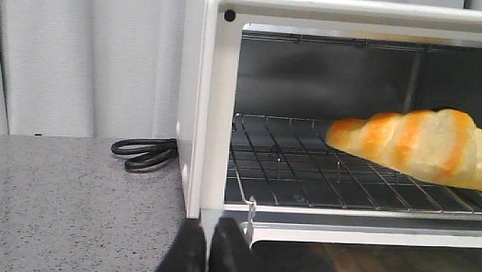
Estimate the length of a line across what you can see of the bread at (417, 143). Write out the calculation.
Real span ≈ 5.3 cm
Edges: (413, 176), (423, 110)
Span in the image = sqrt((423 - 413)^2 + (176 - 110)^2) = 67 px
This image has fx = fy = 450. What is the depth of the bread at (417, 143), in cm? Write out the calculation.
Distance from the camera = focal length * real span / span in the image = 450 * 5.3 / 67 = 35.6 cm
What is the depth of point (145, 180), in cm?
52.0
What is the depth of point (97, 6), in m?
0.60
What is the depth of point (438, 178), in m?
0.34
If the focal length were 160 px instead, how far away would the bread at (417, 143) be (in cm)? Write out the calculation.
Distance from the camera = focal length * real span / span in the image = 160 * 5.3 / 67 = 12.7 cm
